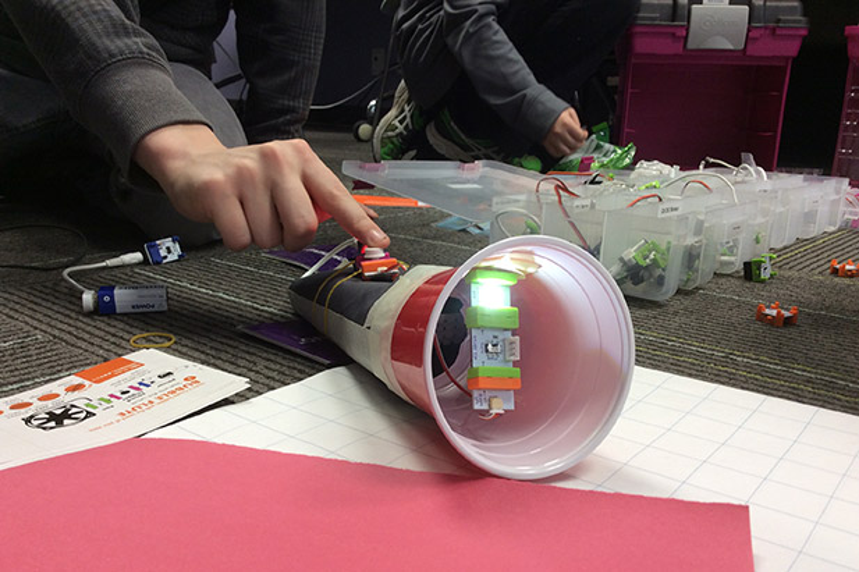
Judging true size rather than image size, which is larger, the battery pack at <125, 299> or the plastic storage bin at <635, 212>? Answer: The plastic storage bin.
would the cardboard flashlight at <546, 358> be more than 7 cm across
Write 1 for yes and 0 for no. Answer: 1
